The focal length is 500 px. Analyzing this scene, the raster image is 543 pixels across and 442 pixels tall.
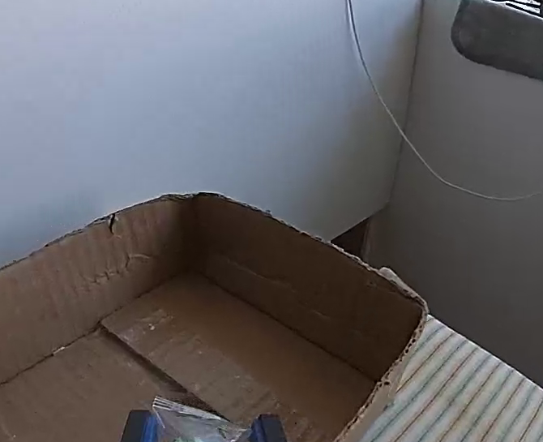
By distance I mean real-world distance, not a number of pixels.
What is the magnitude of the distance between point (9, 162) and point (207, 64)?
0.550 ft

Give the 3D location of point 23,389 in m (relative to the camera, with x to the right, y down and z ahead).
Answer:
(-0.130, 0.087, 0.229)

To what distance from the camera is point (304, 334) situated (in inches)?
11.22

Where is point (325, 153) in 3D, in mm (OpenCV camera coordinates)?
(59, -74, 542)

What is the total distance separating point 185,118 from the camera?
373 millimetres

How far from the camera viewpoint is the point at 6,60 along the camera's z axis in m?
0.25

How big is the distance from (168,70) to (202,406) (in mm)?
232

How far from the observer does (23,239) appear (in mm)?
299

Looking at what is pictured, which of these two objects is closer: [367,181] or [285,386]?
[285,386]

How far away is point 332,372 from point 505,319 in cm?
46.5

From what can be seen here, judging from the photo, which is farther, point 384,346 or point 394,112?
point 394,112

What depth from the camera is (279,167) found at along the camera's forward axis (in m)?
0.49

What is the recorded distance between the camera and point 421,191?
2.214 ft

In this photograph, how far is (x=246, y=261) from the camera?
30.3 centimetres

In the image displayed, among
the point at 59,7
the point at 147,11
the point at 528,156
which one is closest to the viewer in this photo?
the point at 59,7

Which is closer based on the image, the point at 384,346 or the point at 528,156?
the point at 384,346

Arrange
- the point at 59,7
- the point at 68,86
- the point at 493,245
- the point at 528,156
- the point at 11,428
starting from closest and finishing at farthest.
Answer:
the point at 11,428 < the point at 59,7 < the point at 68,86 < the point at 528,156 < the point at 493,245

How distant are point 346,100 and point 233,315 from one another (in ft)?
1.06

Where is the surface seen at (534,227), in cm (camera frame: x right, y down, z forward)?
(33.1, -0.4, 56.7)

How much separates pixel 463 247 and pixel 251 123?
0.37m

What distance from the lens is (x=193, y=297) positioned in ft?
1.00

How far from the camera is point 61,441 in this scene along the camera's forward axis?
205 mm

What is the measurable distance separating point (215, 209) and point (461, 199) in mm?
439
